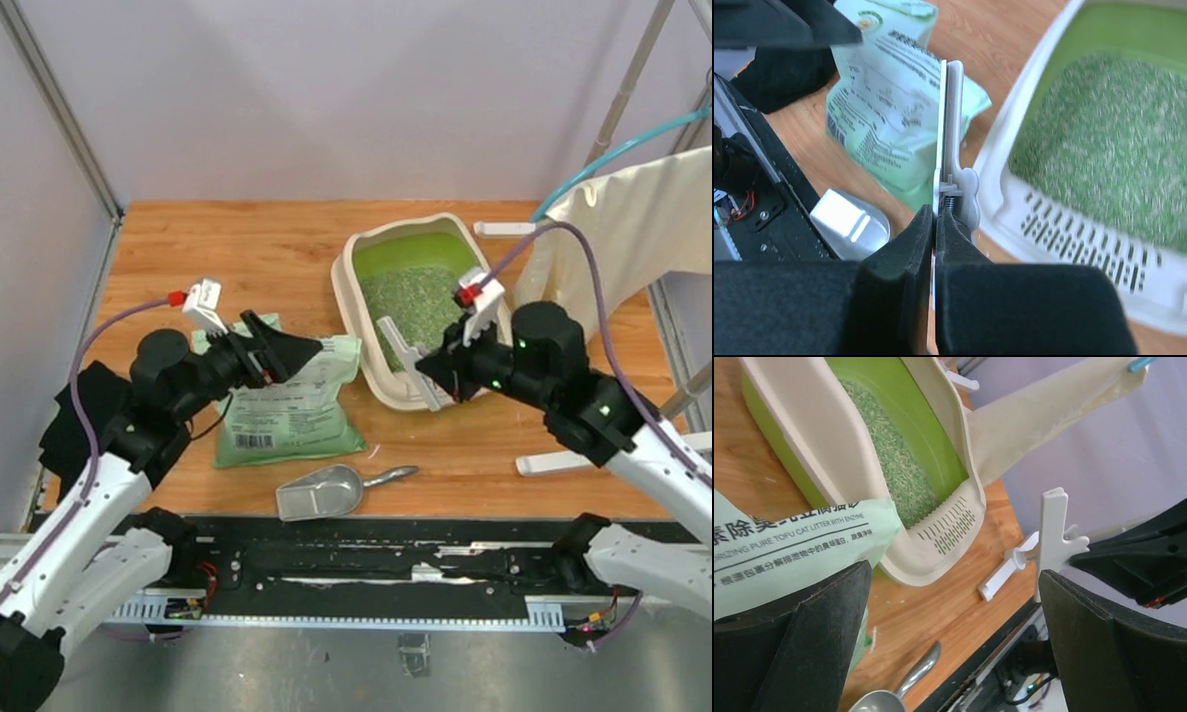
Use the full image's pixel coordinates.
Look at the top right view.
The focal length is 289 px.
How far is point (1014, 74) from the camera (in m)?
0.463
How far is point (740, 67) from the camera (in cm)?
64.2
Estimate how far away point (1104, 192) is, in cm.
36.5
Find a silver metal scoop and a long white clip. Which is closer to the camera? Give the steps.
Silver metal scoop: at (848, 217), depth ≈ 42.5 cm
Long white clip: at (951, 134), depth ≈ 15.1 cm
Compare the depths: 15.1 < 42.5
Answer: long white clip
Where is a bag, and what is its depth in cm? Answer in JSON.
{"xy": [884, 103], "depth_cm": 34.7}
